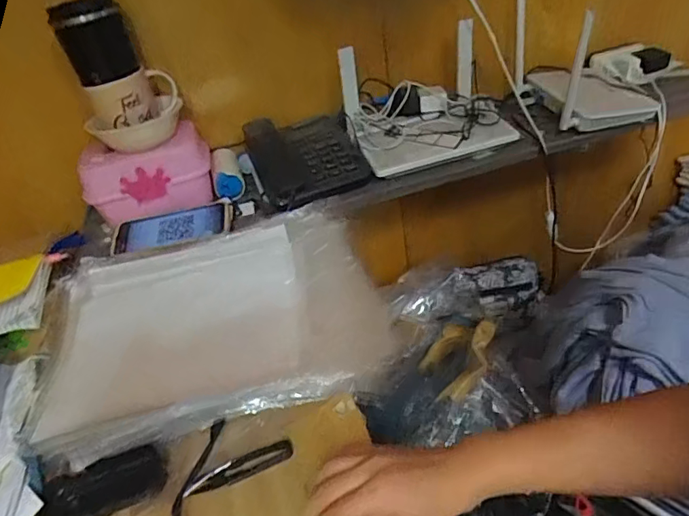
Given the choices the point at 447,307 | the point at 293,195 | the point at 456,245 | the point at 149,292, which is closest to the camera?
the point at 149,292

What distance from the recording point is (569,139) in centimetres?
79.1

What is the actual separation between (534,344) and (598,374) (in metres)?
0.228

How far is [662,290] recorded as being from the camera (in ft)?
2.204

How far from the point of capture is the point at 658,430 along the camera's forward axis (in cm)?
33.2

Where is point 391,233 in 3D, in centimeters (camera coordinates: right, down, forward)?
(9.7, -4.9, 104.8)

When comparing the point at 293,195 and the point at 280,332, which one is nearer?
the point at 280,332

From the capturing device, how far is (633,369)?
63.5 cm

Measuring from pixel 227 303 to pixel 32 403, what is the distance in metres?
0.222

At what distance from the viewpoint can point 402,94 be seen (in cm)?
82.0

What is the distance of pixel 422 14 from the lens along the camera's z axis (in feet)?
2.991

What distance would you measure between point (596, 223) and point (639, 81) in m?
0.351

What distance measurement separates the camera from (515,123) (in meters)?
0.826

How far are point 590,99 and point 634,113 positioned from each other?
7.0 centimetres

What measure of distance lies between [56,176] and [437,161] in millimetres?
584

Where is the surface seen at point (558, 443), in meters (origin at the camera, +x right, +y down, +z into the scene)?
(0.148, 0.128, 0.354)

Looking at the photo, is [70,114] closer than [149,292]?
No

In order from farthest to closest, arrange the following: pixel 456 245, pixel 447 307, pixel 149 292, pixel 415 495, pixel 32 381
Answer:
pixel 456 245 → pixel 447 307 → pixel 149 292 → pixel 32 381 → pixel 415 495

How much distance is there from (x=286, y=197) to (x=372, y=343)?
0.275m

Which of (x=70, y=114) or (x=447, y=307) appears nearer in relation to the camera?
(x=70, y=114)

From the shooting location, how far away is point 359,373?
48.6 cm

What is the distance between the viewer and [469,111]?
2.639ft

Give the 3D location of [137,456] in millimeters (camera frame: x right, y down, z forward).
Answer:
(-203, 195, 504)
